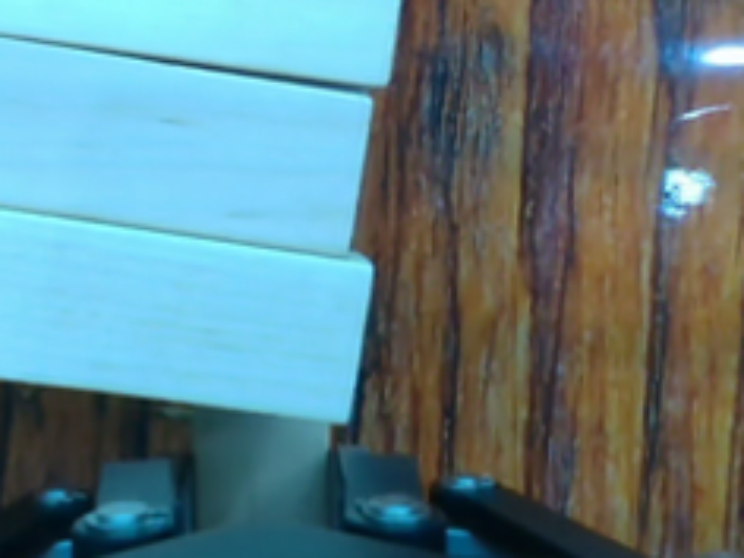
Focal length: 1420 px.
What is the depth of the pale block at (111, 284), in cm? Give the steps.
True size ≈ 2.4 cm
Edge pixels: (97, 390), (119, 227)
Apparent size = sqrt((119 - 97)^2 + (390 - 227)^2) = 164 px
Depth = focal length * true size / apparent size = 1420 * 2.4 / 164 = 20.8 cm
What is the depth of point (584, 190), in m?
0.308
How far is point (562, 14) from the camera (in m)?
0.307
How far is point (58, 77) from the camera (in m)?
0.210
